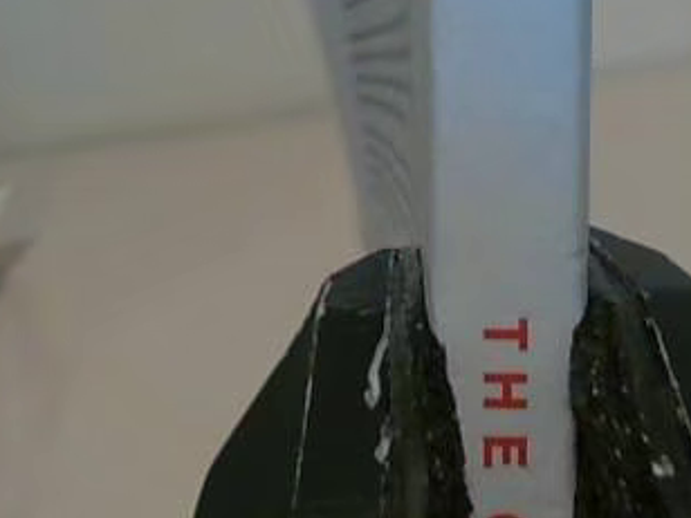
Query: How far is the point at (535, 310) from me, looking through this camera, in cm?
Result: About 7.5 cm.
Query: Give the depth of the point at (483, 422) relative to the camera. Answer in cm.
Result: Close to 7.8 cm.
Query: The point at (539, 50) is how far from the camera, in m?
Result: It's about 0.071 m away.
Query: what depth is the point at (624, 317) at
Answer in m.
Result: Roughly 0.074 m from the viewpoint.
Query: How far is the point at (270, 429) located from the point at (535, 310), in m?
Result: ~0.023 m
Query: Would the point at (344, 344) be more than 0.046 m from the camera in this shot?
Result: Yep.
